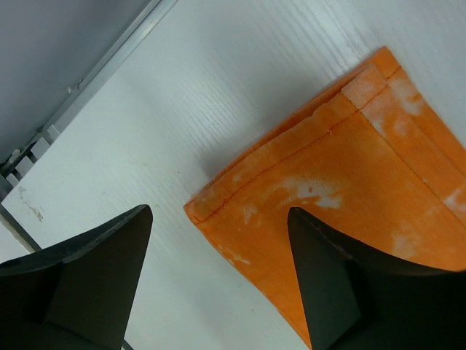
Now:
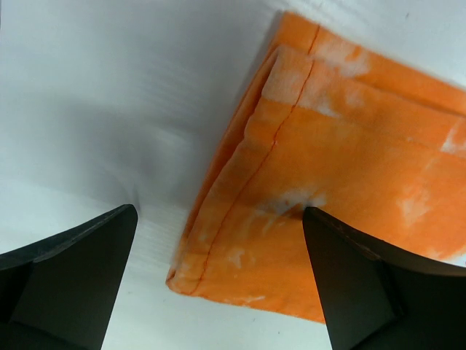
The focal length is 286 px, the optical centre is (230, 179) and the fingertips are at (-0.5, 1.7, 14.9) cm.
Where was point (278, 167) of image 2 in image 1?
[321, 154]
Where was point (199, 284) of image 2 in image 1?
[211, 215]
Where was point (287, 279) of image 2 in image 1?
[275, 257]
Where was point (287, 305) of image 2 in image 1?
[262, 280]
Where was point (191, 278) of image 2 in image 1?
[209, 206]
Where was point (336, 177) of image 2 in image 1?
[358, 185]
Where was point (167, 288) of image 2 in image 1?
[183, 206]
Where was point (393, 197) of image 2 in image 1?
[391, 227]
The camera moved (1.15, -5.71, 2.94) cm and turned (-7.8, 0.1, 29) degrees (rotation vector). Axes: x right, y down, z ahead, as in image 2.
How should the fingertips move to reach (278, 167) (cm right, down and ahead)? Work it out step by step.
In image 1: (321, 154)
Lens distortion: small
Corrected for the turn = (321, 154) rotated by (7.8, -0.1, -29) degrees = (289, 73)
Disparity in y = 73 - 167 = -94 px
Pixels from centre = 73 - 179 = -106 px
Depth = (focal length × move down - pixels from centre × move ahead) / disparity = (286 × (-5.71) - (-106) × 2.94) / (-94) = (-1633.06 - (-311.64)) / (-94) = -1321.42 / (-94) = 14.1 cm
Right of the camera = (x - centre x) × depth / focal length = (278 - 230) × 14.1 / 286 = 2.4 cm
Down from the camera = (y - centre y) × depth / focal length = (167 - 179) × 14.1 / 286 = -0.6 cm
Offset = (right, down, depth) - fingertips = (2.4, -0.6, 14.1) - (-0.5, 1.7, 14.9) = (2.9, -2.3, -0.8) cm
Is that point where the fingertips would close? no
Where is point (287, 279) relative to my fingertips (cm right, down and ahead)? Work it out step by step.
In image 1: (275, 257)
Lens distortion: small
Corrected for the turn = (275, 257) rotated by (7.8, -0.1, -29) degrees = (296, 188)
Disparity in y = 188 - 279 = -91 px
Pixels from centre = 188 - 179 = 9 px
Depth = (focal length × move down - pixels from centre × move ahead) / disparity = (286 × (-5.71) - 9 × 2.94) / (-91) = (-1633.06 - 26.46) / (-91) = -1659.52 / (-91) = 18.2 cm
Right of the camera = (x - centre x) × depth / focal length = (287 - 230) × 18.2 / 286 = 3.6 cm
Down from the camera = (y - centre y) × depth / focal length = (279 - 179) × 18.2 / 286 = 6.4 cm
Offset = (right, down, depth) - fingertips = (3.6, 6.4, 18.2) - (-0.5, 1.7, 14.9) = (4.1, 4.7, 3.3) cm
Is that point where the fingertips would close? no
